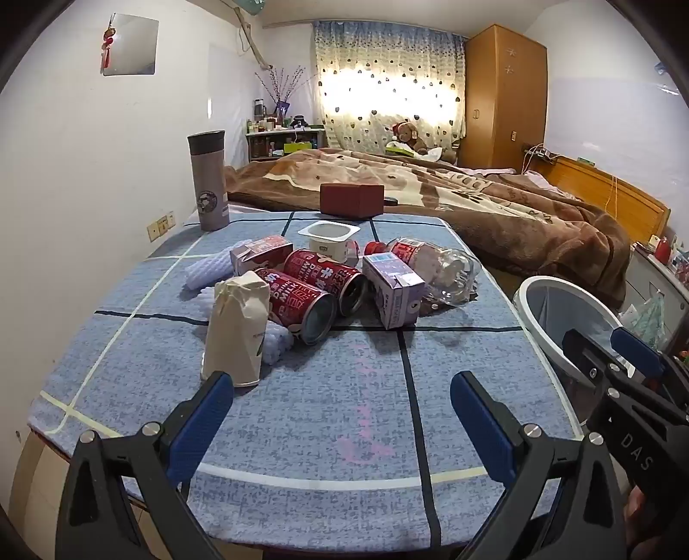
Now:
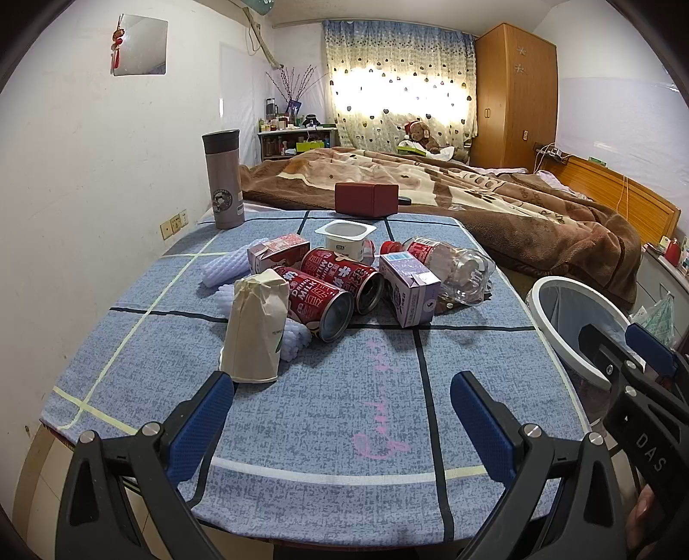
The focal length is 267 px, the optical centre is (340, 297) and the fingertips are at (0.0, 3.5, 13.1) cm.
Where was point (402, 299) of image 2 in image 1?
[386, 300]
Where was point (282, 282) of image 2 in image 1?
[262, 285]
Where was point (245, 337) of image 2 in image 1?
[225, 340]
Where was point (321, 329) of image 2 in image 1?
[303, 331]
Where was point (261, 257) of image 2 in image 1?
[243, 259]
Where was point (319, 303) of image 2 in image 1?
[300, 305]
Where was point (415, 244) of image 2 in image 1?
[399, 244]
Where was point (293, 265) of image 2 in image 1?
[275, 266]
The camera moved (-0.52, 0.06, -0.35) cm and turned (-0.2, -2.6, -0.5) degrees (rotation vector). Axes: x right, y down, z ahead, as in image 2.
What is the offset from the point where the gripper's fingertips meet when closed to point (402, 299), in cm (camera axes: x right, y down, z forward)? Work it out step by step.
Same point in image 1: (386, 300)
Lens distortion: small
Corrected for the turn = (386, 300) rotated by (0.2, 2.6, 0.5) degrees = (399, 300)
Shift in x = 399 - 402 = -3 px, too small to triangulate
Depth ~ 24.8 cm
Right of the camera ~ 5.9 cm
Down from the camera ~ 0.1 cm
Offset = (right, down, depth) - fingertips = (5.9, 0.1, 24.8) - (0.0, 3.5, 13.1) = (5.9, -3.4, 11.7) cm
Between the fingers? no
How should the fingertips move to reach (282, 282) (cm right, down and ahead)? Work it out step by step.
Same point in image 1: (262, 285)
Lens distortion: small
Corrected for the turn = (262, 285) rotated by (0.2, 2.6, 0.5) degrees = (275, 284)
Shift in x = 275 - 282 = -7 px, too small to triangulate
Depth ~ 21.2 cm
Right of the camera = (x - centre x) * depth / focal length = (282 - 340) * 21.2 / 267 = -4.6 cm
Down from the camera = (y - centre y) * depth / focal length = (282 - 297) * 21.2 / 267 = -1.2 cm
Offset = (right, down, depth) - fingertips = (-4.6, -1.2, 21.2) - (0.0, 3.5, 13.1) = (-4.6, -4.7, 8.1) cm
Between the fingers? no
